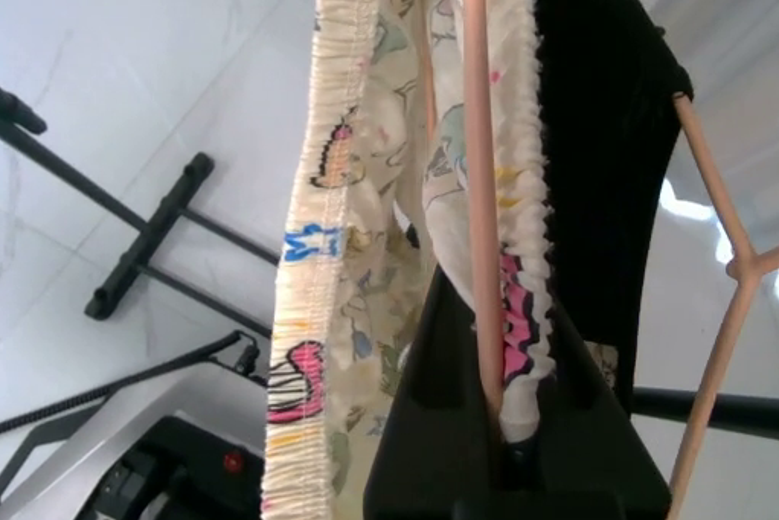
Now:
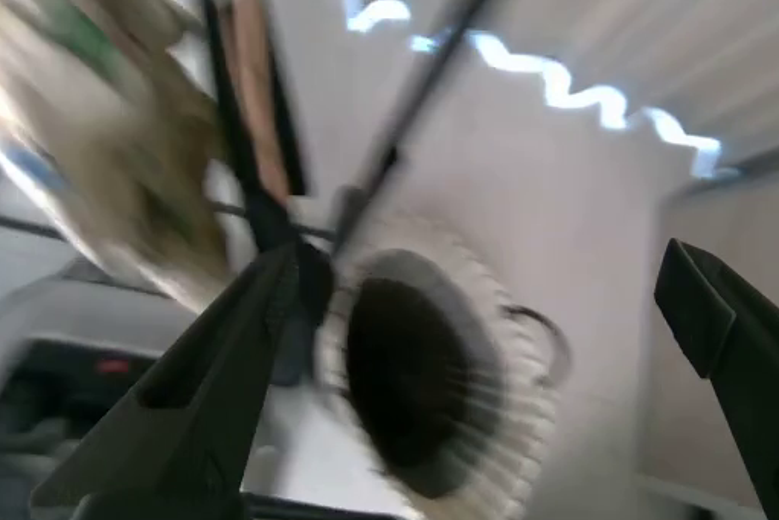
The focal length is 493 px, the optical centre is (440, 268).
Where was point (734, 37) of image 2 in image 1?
out of view
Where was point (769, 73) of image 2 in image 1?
out of view
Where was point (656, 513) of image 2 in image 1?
out of view
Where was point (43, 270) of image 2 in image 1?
[185, 332]
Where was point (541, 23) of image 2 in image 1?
[731, 178]
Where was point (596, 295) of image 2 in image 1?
[732, 485]
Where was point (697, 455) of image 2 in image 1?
out of view
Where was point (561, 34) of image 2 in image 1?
[751, 192]
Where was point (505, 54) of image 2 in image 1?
[678, 196]
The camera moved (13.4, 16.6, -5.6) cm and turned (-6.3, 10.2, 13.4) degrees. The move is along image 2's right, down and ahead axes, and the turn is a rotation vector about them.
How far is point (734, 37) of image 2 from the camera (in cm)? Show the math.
In image 1: out of view, so can't triangulate
Depth ≈ 115.9 cm
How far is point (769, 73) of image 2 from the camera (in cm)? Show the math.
In image 1: out of view, so can't triangulate
Depth ≈ 125.0 cm
